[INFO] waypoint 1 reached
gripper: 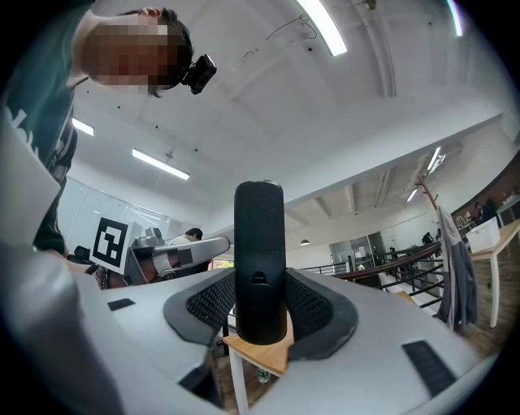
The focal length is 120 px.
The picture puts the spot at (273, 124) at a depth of 239 centimetres.
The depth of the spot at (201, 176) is 349 centimetres.
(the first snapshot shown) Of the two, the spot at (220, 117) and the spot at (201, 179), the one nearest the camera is the spot at (220, 117).
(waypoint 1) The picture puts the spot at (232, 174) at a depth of 363 centimetres.
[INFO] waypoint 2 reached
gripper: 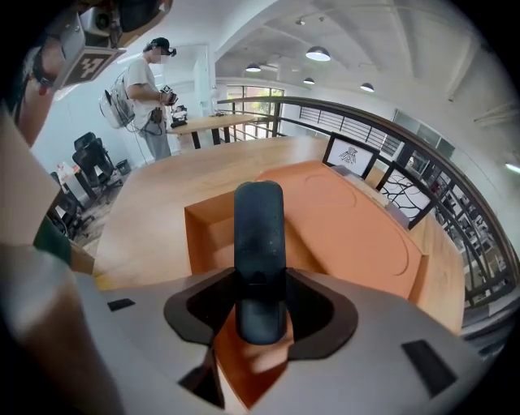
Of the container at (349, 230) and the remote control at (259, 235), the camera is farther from the container.
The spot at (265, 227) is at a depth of 10 centimetres.
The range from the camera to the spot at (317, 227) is 14 centimetres.
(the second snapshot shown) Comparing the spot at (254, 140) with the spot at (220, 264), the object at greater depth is the spot at (254, 140).
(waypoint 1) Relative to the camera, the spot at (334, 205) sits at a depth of 540 centimetres.
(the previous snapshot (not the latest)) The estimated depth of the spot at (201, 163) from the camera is 312 centimetres.
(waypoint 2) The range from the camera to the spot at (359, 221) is 14 centimetres.
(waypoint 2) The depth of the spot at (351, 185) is 18 centimetres.
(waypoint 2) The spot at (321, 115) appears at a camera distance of 533 centimetres.
